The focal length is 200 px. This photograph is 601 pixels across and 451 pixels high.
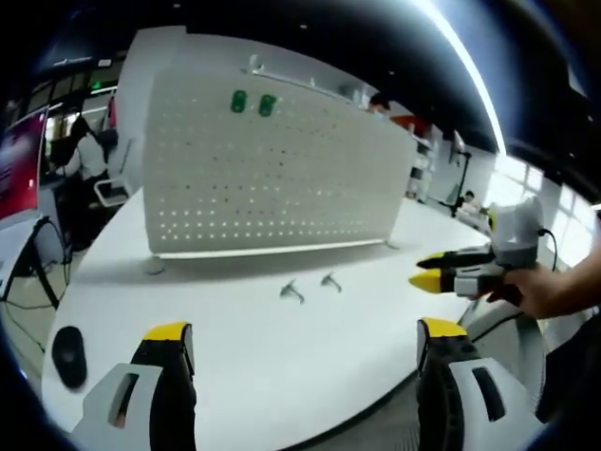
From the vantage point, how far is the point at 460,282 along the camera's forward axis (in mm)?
174

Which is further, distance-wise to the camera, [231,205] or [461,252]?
[231,205]

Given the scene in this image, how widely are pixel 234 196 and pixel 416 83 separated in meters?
3.850

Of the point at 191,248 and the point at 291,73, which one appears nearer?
the point at 191,248

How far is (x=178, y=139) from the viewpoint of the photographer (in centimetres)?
28.2

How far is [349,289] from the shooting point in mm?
394

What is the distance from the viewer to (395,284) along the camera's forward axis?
431mm

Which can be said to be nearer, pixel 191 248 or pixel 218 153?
pixel 218 153

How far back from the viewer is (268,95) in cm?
31.7

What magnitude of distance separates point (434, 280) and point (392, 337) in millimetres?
141

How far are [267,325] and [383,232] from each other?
1.688 feet

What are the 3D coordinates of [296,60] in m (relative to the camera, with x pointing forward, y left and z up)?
(2.247, 0.065, 2.442)

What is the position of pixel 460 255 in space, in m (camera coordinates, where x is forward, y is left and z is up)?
(0.212, -0.221, -0.041)

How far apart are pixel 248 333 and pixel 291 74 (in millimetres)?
3135

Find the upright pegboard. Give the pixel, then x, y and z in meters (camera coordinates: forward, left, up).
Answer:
(272, 178), at (0.396, 0.057, 0.095)

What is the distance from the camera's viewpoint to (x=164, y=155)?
282 mm

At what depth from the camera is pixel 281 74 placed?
2.286 meters

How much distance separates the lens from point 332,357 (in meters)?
0.236
